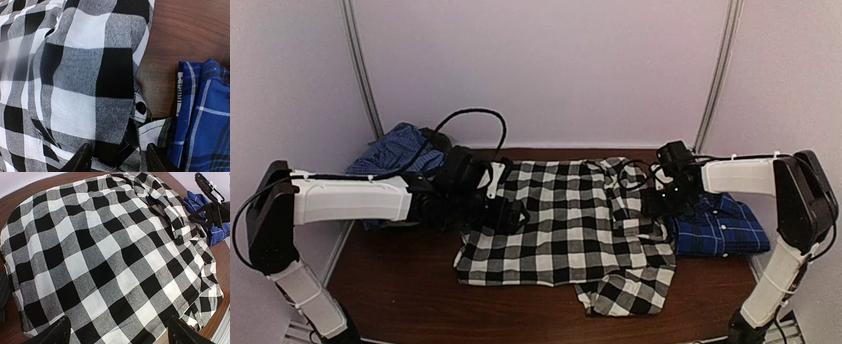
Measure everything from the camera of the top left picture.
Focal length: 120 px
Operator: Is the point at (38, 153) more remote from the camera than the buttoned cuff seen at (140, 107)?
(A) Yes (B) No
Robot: (A)
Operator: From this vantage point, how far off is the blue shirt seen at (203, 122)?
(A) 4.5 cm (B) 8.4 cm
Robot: (B)
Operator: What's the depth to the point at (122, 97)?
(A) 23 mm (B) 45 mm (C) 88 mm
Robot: (C)
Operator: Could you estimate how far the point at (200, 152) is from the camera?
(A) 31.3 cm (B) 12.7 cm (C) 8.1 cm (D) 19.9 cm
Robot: (C)
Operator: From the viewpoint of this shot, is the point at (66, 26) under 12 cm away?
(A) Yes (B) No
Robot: (A)
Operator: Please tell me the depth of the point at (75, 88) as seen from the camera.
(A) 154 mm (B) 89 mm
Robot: (B)
